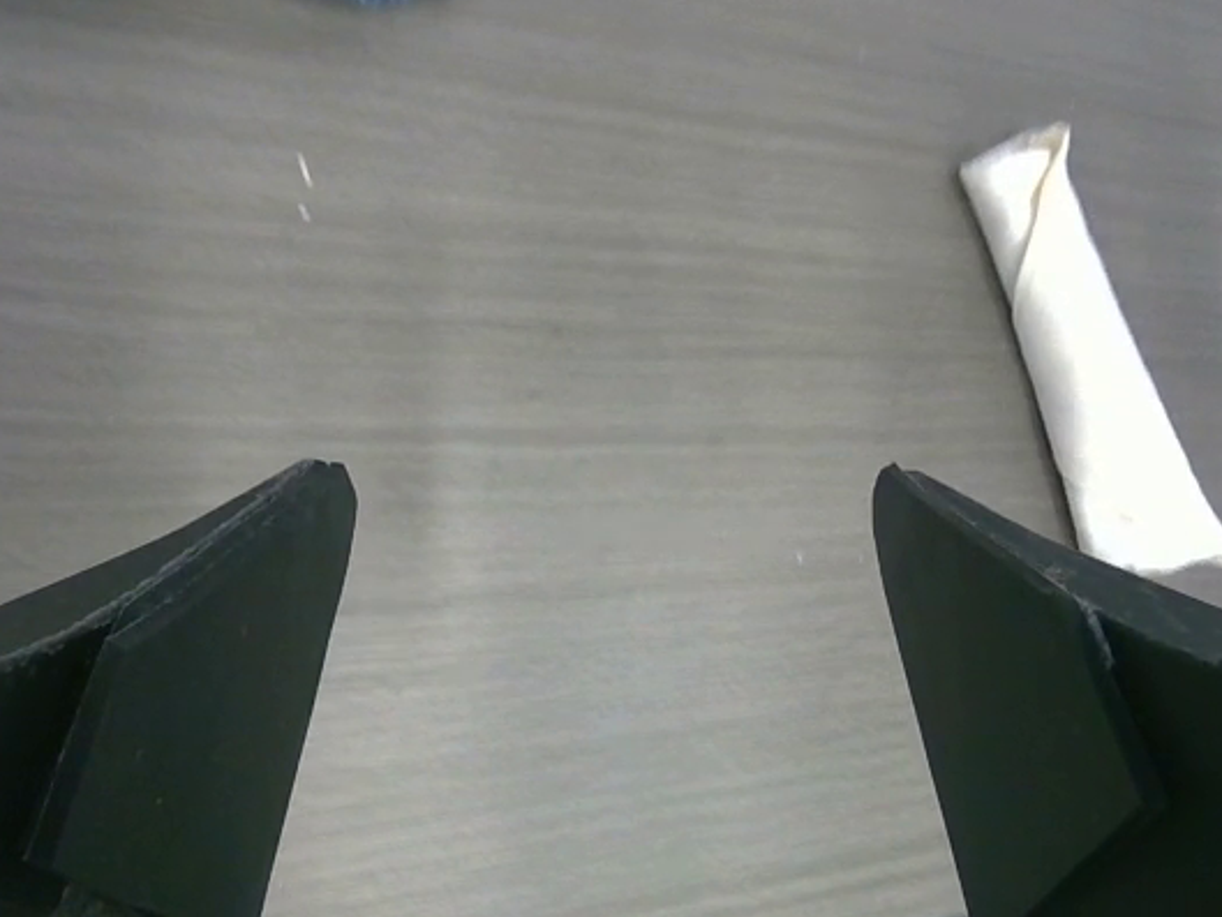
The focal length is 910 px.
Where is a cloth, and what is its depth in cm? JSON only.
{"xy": [1142, 513], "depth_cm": 46.9}
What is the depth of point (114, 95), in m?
0.340
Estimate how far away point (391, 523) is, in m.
0.356
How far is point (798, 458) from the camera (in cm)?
43.2
